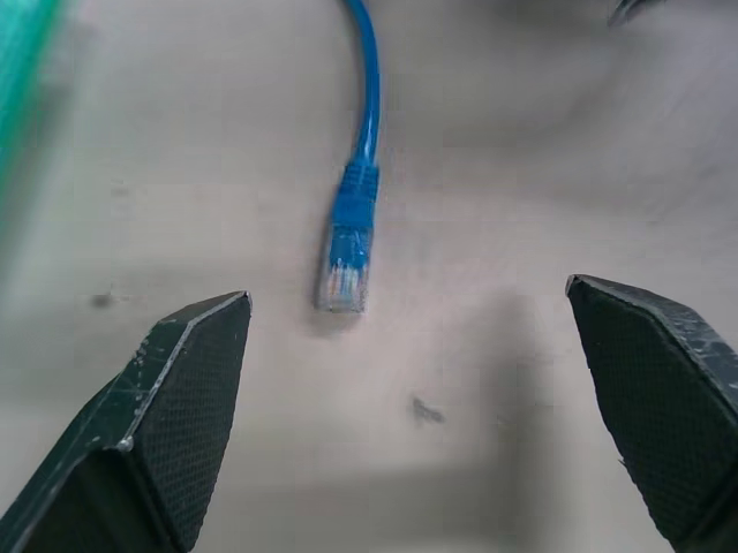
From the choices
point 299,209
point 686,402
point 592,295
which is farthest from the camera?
point 299,209

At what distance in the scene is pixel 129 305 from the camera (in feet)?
0.367

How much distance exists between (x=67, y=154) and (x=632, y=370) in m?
0.146

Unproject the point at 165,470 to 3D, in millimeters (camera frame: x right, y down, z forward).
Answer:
(-28, 26, 61)

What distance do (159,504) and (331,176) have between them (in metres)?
0.088

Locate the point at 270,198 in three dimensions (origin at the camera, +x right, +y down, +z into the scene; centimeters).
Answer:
(-2.7, -2.1, 12.2)

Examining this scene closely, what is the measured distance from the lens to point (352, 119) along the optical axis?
12.9cm

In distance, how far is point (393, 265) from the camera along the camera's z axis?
0.117 meters

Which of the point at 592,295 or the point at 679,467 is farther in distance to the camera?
the point at 592,295

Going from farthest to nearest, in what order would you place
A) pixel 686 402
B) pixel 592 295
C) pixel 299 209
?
1. pixel 299 209
2. pixel 592 295
3. pixel 686 402

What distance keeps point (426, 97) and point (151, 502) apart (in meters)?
0.119

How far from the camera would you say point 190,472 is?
0.068 meters

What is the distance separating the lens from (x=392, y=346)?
0.364 ft

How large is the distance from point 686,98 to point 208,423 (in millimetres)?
158

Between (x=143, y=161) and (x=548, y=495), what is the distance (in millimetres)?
132

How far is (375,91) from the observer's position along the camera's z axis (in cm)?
12.9

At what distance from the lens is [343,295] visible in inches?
4.29

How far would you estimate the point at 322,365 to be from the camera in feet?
0.355

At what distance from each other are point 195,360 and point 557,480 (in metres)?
0.080

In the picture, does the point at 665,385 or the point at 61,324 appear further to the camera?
the point at 61,324

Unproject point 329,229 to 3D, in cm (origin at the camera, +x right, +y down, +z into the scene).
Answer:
(-1.0, -1.2, 11.8)

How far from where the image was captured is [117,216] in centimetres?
12.0
